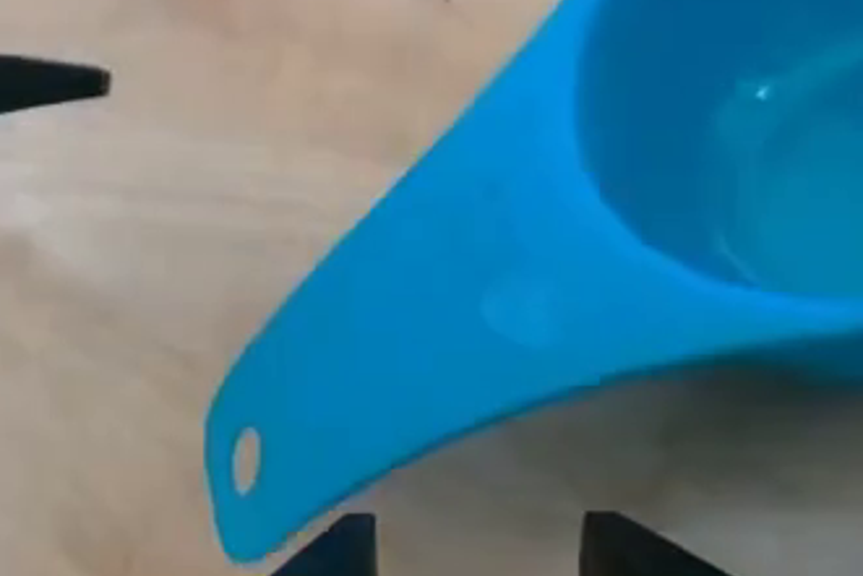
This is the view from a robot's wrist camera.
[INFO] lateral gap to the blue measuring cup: Right by 4 centimeters
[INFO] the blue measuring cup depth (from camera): 10 centimeters
